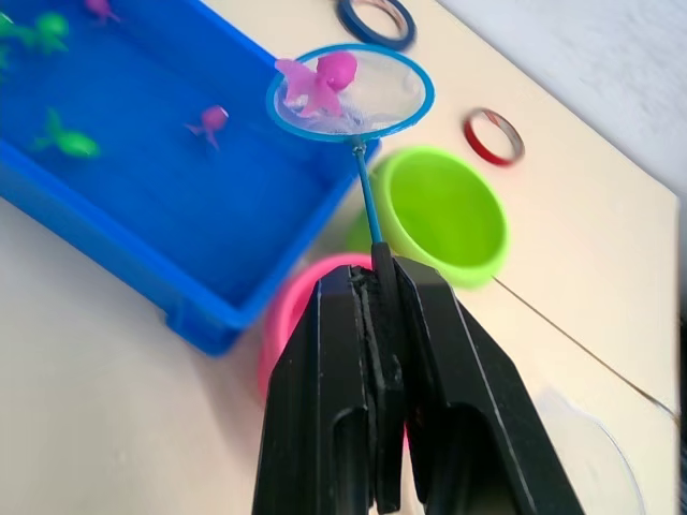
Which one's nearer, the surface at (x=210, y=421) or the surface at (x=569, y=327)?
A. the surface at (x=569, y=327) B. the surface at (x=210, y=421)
B
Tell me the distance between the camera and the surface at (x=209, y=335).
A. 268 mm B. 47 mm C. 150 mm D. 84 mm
A
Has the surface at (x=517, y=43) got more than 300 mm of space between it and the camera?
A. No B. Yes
B
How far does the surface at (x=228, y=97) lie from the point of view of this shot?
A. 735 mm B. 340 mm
B
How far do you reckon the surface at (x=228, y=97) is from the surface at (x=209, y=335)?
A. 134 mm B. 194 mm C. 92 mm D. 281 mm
B
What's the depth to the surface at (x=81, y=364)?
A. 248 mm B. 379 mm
A
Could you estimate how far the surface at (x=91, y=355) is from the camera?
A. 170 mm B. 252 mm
B
